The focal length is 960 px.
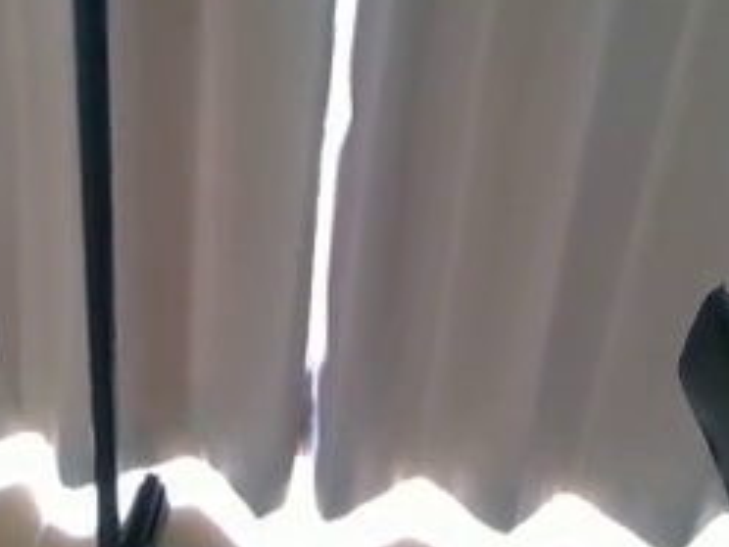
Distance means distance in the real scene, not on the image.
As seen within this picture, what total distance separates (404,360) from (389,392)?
0.039 meters

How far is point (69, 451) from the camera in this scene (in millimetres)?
1020

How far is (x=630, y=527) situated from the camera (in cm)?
105.8

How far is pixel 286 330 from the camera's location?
36.59 inches

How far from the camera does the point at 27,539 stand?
992 mm

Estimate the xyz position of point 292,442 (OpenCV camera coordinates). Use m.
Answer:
(-0.077, 0.180, 1.003)

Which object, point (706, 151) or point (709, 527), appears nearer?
point (706, 151)

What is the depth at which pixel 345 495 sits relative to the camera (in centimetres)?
103.4

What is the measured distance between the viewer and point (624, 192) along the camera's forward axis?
88.6cm

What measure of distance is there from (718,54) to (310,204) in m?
0.356

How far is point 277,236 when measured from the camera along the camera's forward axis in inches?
34.86

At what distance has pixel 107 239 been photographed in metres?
0.687

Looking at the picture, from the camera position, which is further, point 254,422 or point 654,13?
point 254,422

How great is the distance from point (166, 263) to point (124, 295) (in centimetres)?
5.3

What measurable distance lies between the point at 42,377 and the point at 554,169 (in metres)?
0.564

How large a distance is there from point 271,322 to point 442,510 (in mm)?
310

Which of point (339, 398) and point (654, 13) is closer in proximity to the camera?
point (654, 13)

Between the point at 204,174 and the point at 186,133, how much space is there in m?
0.045

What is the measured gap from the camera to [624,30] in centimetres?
79.2

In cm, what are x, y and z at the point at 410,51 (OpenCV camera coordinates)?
(3.5, -17.8, 80.6)

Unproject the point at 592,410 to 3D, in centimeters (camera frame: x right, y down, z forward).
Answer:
(23.4, 14.3, 101.0)
